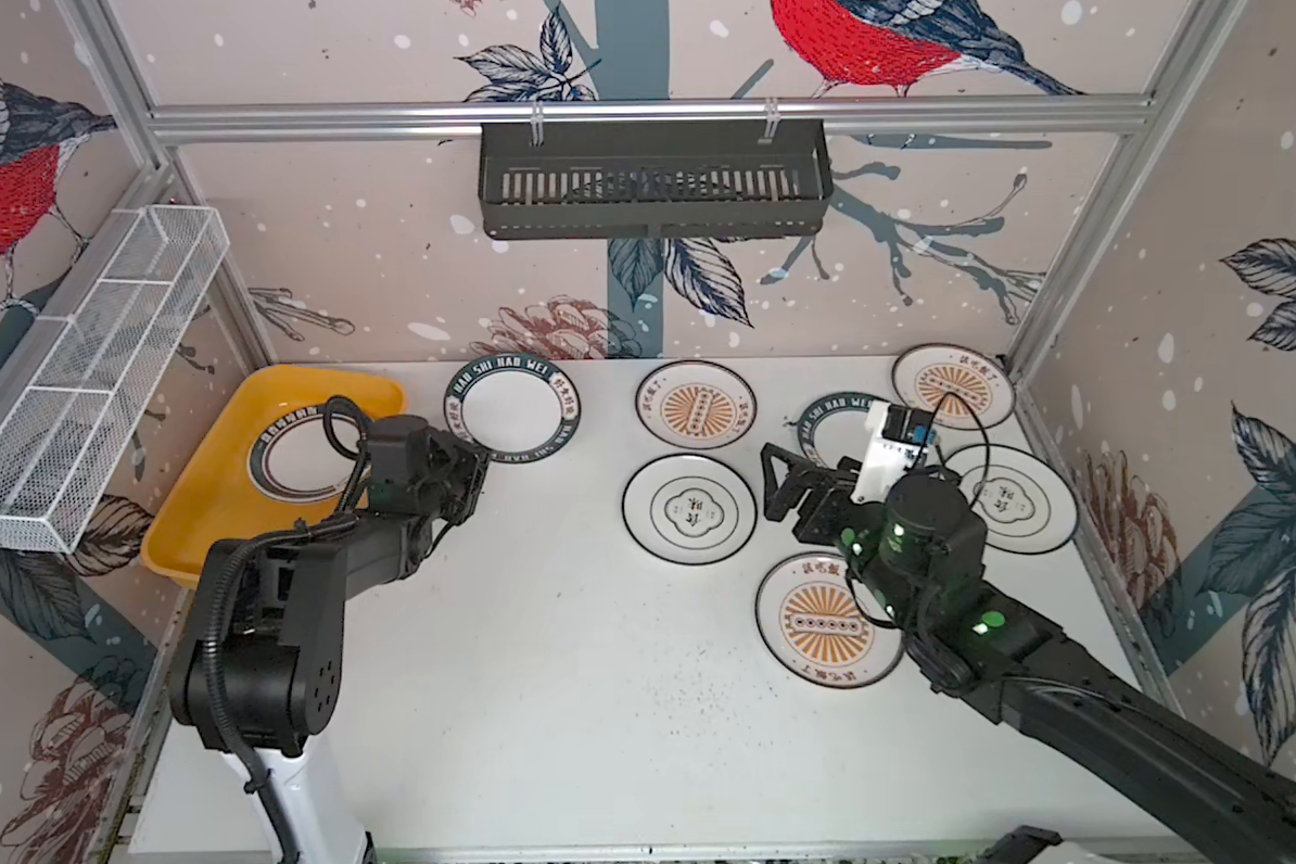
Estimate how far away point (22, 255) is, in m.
0.775
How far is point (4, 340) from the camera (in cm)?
75.2
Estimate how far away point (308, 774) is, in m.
0.546
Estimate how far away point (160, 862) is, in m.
0.815
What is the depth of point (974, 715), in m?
0.582
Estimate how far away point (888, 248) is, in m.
1.121
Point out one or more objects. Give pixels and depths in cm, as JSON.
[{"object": "aluminium frame post", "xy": [192, 189], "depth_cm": 101.2}, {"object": "black hanging basket", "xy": [591, 187], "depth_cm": 107.2}, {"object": "white wire basket", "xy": [53, 444], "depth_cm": 73.5}]
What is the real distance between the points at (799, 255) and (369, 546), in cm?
75.6
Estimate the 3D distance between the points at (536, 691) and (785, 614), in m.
0.312
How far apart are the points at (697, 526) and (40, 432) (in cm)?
72.5
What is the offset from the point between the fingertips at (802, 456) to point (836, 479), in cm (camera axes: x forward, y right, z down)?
-10.4, 0.3, 1.7
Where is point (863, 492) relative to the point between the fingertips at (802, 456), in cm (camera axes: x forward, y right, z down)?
-9.9, 2.8, 2.8
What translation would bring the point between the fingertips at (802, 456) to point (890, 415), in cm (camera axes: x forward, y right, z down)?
-10.9, 4.7, -3.8
